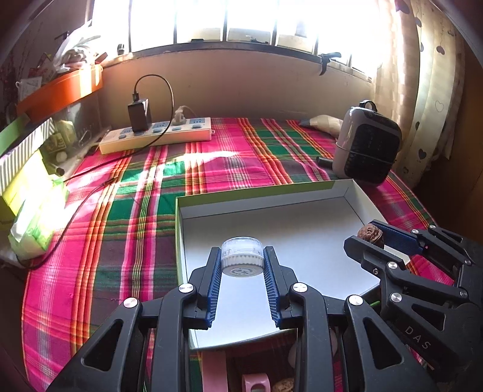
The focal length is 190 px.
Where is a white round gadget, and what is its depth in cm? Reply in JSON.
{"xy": [242, 253], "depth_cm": 10.6}
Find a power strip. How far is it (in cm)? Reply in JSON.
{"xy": [196, 130], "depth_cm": 33.6}
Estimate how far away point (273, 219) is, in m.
0.22
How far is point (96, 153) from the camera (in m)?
0.32
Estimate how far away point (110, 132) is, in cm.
33.5
